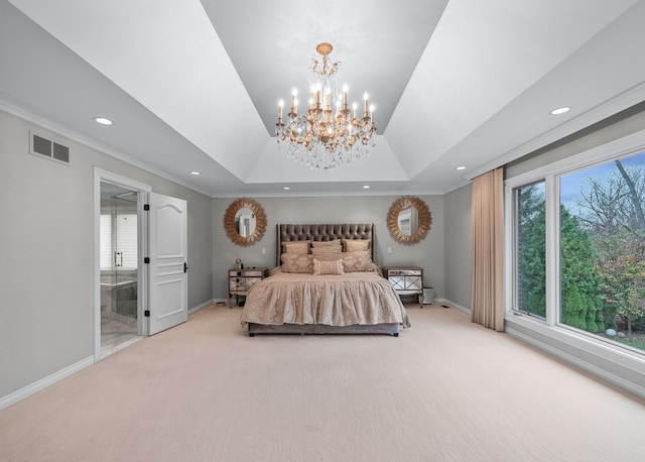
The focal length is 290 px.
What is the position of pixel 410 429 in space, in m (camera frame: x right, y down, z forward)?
(0.59, 1.33, 1.96)

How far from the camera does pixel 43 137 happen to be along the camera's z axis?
8.39ft

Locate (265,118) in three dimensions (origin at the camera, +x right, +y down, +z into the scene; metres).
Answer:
(-0.79, -1.56, 4.06)

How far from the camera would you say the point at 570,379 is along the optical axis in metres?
2.60

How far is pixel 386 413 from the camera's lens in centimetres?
214

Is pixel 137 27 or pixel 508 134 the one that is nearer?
pixel 137 27

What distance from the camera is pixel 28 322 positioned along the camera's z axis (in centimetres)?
241

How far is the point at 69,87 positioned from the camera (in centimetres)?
204

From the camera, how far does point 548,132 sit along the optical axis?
2.92 meters

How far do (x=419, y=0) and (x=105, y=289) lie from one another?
5940 millimetres

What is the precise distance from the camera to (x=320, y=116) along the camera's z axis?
2.52m

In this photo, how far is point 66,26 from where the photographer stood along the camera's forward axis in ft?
5.07

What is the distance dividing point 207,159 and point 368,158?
259 cm

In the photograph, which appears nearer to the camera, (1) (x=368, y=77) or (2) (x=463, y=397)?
(2) (x=463, y=397)

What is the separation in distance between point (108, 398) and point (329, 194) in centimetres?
463

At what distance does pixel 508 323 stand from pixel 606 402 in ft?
5.66

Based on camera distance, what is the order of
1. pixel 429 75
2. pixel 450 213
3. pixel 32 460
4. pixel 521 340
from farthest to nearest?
1. pixel 450 213
2. pixel 521 340
3. pixel 429 75
4. pixel 32 460

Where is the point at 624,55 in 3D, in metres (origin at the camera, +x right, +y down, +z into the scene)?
(1.80, -1.05, 1.75)

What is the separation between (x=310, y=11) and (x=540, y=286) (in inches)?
150

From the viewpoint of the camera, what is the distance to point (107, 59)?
183 cm

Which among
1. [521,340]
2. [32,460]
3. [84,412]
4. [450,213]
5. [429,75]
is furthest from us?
[450,213]

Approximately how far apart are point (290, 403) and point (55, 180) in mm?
2875

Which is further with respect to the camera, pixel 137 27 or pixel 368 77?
pixel 368 77
